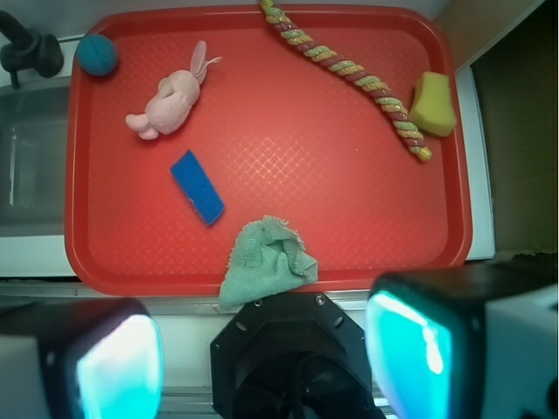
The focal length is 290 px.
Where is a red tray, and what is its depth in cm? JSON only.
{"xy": [292, 144], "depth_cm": 29.3}
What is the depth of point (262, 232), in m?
0.268
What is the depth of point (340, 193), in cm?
29.0
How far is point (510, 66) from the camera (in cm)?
26.4
